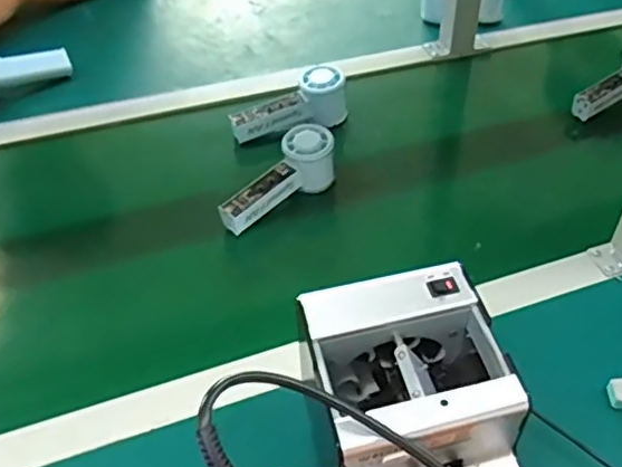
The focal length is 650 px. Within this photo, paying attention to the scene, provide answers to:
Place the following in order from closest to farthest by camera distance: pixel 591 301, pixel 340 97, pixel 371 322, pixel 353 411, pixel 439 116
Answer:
pixel 353 411 → pixel 371 322 → pixel 591 301 → pixel 340 97 → pixel 439 116

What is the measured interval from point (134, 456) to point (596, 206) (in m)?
0.705

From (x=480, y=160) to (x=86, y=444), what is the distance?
60.7 cm

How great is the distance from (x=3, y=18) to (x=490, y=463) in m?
0.912

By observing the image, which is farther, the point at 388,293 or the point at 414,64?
the point at 414,64

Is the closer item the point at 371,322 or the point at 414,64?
the point at 371,322

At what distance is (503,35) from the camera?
95.3 centimetres

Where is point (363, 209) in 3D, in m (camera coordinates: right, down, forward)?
(0.067, -0.030, 0.804)

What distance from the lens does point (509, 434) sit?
439 mm

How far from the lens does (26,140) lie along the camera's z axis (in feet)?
2.817

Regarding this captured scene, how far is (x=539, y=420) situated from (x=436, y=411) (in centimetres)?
16.8

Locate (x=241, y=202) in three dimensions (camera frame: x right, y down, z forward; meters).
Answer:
(-0.071, -0.032, 0.706)

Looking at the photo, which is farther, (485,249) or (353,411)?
(485,249)

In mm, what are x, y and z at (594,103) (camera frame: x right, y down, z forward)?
(370, -170, 821)

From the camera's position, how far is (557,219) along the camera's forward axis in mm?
934

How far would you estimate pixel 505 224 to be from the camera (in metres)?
0.950

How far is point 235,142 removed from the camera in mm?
840

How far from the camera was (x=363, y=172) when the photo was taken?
79.8 centimetres

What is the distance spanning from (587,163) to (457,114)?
0.207 metres

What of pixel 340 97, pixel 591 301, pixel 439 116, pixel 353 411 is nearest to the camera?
pixel 353 411

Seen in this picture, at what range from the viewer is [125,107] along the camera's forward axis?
878 mm

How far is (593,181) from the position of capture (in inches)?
35.09

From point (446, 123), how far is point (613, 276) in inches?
14.67
